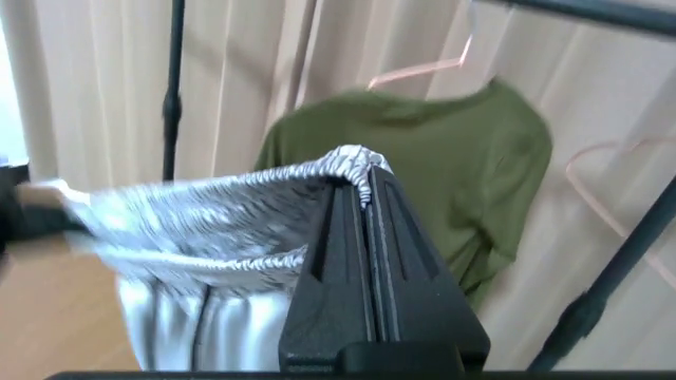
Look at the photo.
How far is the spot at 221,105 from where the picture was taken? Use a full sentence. The z-distance from the camera to the spot at 221,105 is 76.9 centimeters.
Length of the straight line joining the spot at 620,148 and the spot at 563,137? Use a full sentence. Measured point to point, the spot at 620,148 and the spot at 563,137 are 8.4 centimeters apart.
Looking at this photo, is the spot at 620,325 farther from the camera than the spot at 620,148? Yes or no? yes
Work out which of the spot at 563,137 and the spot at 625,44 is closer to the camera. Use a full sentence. Comparing how far the spot at 563,137 and the spot at 625,44 are from the camera, the nearer is the spot at 625,44.
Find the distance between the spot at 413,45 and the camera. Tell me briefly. The depth of the spot at 413,45 is 57.6 centimeters.
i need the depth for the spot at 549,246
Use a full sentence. The spot at 549,246 appears at a camera distance of 64.2 centimeters.
